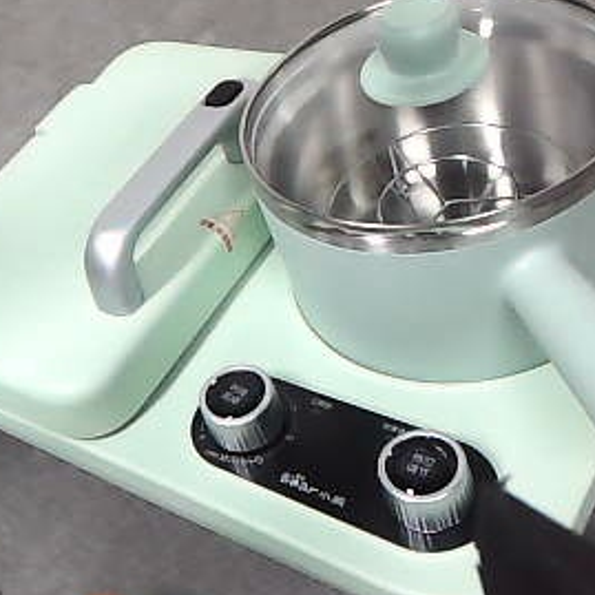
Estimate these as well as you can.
How much jaw opening does the knob at pixel 425,476 require? (Unit: cm) -> Close to 3.1 centimeters.
Measure the lid at pixel 450,116 to the knob at pixel 425,476, straight line. (Unit: cm) -> Just about 14.2 centimeters.
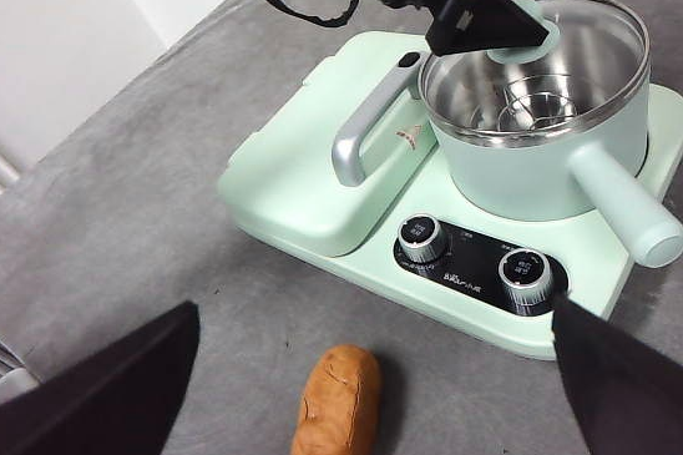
Measure the potato at pixel 338,408 to the knob at pixel 421,234, straight line. (Unit: cm) -> Just about 13.2 centimeters.
